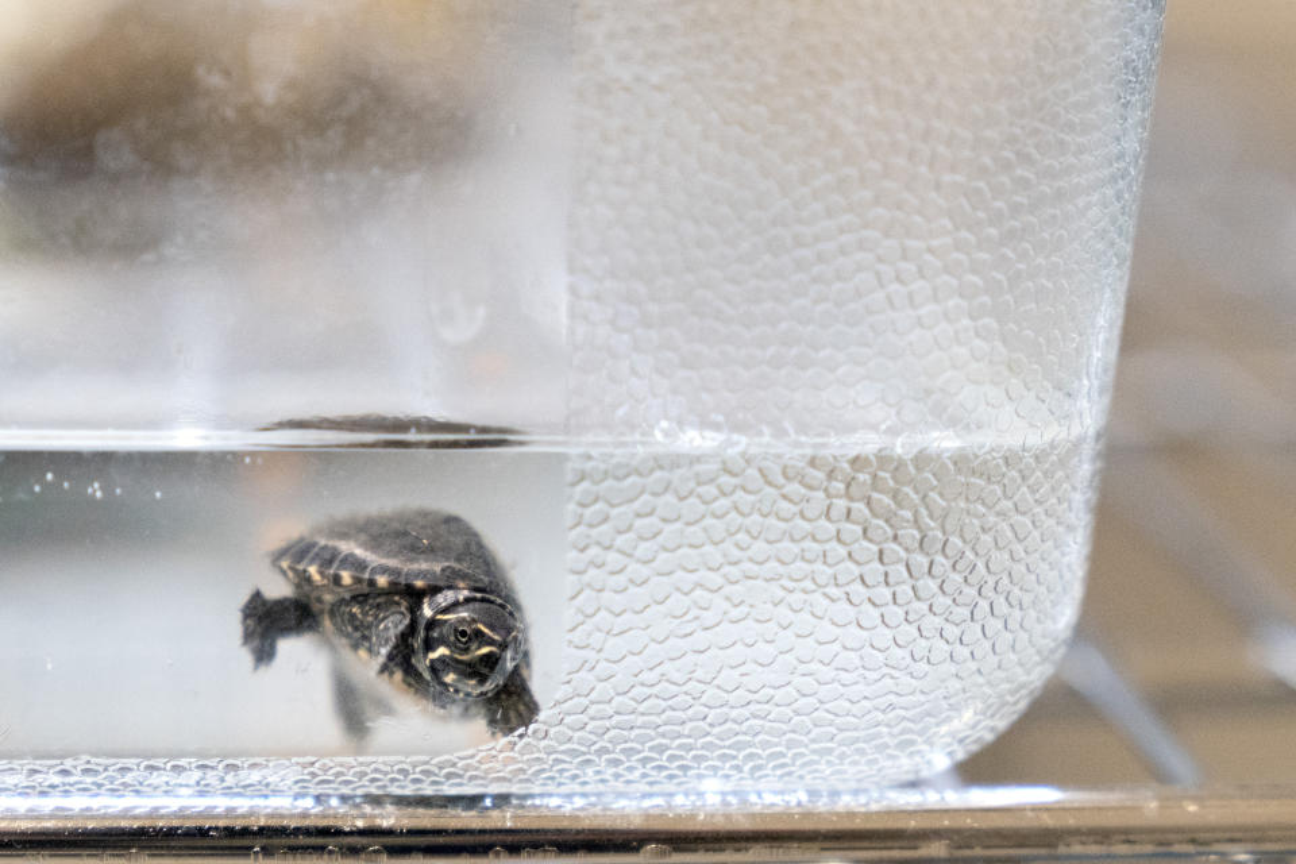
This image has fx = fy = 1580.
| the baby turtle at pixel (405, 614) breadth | 2.2 centimeters. |
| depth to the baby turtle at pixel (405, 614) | 14.8 centimeters. |
